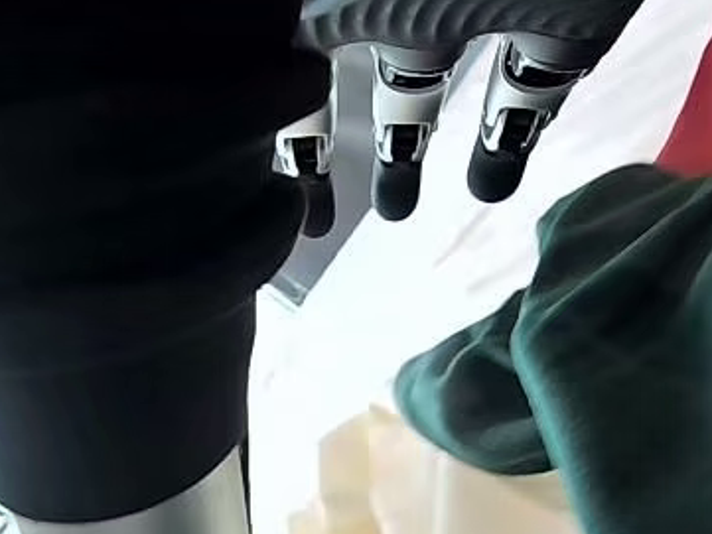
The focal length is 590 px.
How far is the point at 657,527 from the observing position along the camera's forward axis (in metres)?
0.138

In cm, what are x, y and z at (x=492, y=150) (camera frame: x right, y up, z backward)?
(3.7, 3.2, -16.4)

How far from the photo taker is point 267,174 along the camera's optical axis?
6.7 cm

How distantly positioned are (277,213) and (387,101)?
103 millimetres

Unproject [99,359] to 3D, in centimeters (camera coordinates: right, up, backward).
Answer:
(-2.6, -0.9, -5.9)

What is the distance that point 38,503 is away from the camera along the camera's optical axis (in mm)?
68

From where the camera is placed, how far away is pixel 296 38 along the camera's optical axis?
63 millimetres

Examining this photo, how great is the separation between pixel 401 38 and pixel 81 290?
70 millimetres

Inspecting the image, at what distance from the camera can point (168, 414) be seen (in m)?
0.067

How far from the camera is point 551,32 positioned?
0.346 ft

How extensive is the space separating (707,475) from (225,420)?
11.9 centimetres

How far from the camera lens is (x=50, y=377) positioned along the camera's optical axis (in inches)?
2.34

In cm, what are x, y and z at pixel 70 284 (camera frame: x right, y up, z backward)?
(-2.8, -0.2, -5.6)

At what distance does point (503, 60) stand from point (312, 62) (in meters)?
0.090

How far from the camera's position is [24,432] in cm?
6.3

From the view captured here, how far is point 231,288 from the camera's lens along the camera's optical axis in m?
0.063

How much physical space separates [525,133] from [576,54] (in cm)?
3.7

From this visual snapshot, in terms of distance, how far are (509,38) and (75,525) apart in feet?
0.397
